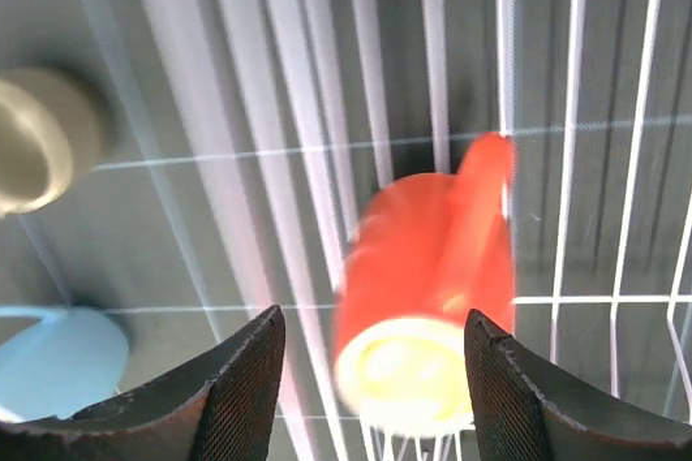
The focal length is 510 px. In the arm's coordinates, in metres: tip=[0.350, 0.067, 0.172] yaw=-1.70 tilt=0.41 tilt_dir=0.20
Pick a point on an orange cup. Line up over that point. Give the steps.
Orange cup: pixel (426, 322)
Where the gripper would land: (404, 206)
Gap right in the picture ≈ 0.014 m
Gap up in the picture ≈ -0.017 m
Picture right, in the arm's axes = (cos(yaw), sin(yaw)) = (cos(-1.70), sin(-1.70)) = (-0.129, -0.992)
Picture up, in the arm's axes = (-sin(yaw), cos(yaw)) = (0.992, -0.129)
Move = gap right × picture right + gap up × picture up = 0.014 × (-0.129, -0.992) + (-0.017) × (0.992, -0.129) = (-0.019, -0.012) m
Goal = tip + move = (0.350, 0.067) + (-0.019, -0.012) = (0.331, 0.055) m
Length of the move = √((-0.019)² + (-0.012)²) = 0.022 m
Lined up to begin with (within 0.02 m)? 0.022 ≥ 0.02, so no
